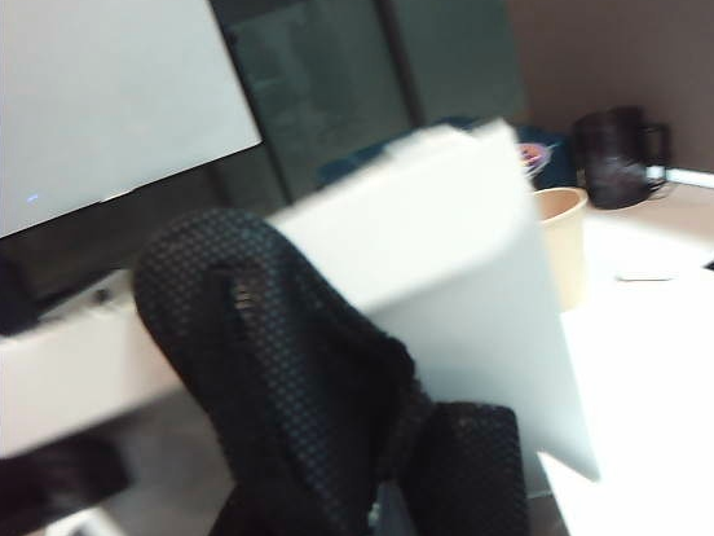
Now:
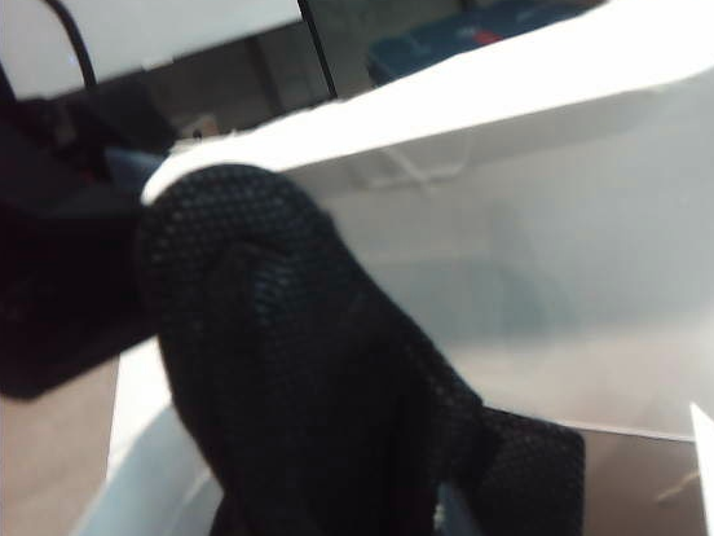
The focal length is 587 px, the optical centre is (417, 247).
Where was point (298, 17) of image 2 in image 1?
[257, 142]
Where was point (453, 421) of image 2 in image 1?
moved
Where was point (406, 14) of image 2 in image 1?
[361, 134]
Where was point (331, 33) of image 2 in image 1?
[289, 154]
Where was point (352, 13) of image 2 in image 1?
[309, 135]
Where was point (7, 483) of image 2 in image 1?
out of view
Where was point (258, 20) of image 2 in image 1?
[217, 146]
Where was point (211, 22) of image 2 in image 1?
[171, 151]
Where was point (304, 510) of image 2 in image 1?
on the gripper
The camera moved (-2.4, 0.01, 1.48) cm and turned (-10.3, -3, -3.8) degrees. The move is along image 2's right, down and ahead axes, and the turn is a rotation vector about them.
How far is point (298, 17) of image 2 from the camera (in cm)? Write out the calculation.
Same point in image 1: (257, 142)
Lens distortion: small
With the camera's turn undone = (257, 142) rotated by (10.3, 3, 3.8) degrees = (293, 20)
Shift in x = 293 - 298 = -5 px, too small to triangulate
Depth: about 234.1 cm
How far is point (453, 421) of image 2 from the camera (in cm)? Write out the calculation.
Same point in image 1: it moved, so can't triangulate
Depth: about 9.8 cm
